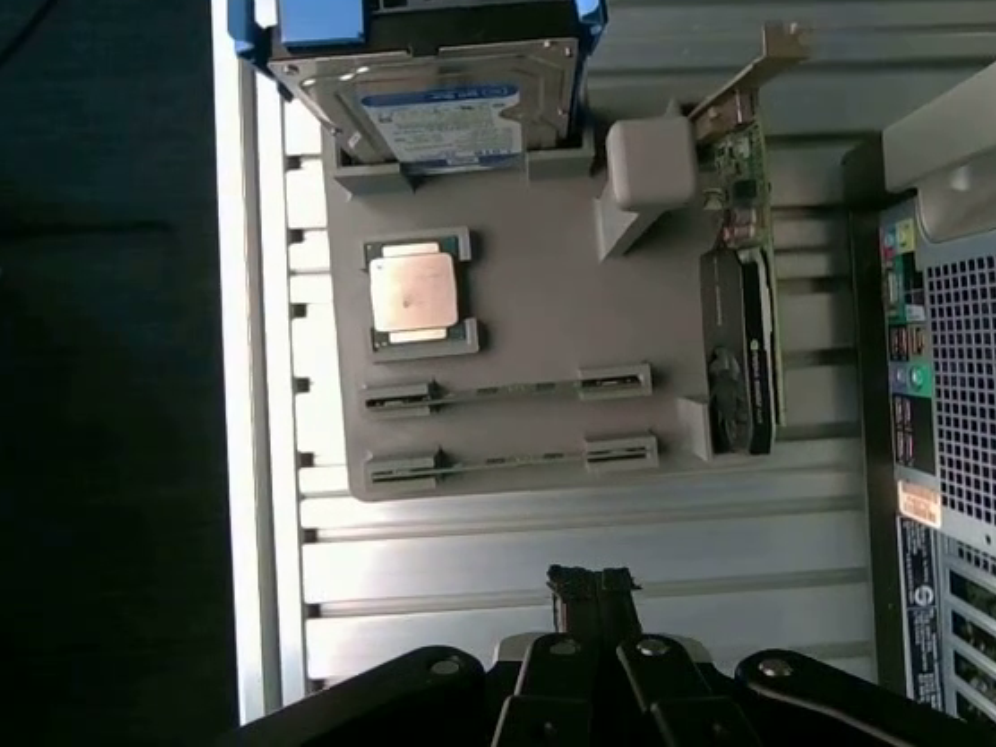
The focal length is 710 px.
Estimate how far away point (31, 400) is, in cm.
119.3
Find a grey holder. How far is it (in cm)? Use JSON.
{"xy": [525, 300], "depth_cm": 36.7}
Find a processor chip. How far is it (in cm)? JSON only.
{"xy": [418, 289], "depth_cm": 35.4}
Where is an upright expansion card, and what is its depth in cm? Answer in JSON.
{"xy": [740, 344], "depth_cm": 30.3}
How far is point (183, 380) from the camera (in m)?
1.194
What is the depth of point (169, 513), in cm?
118.2
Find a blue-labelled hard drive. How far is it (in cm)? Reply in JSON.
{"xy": [443, 111], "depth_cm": 27.4}
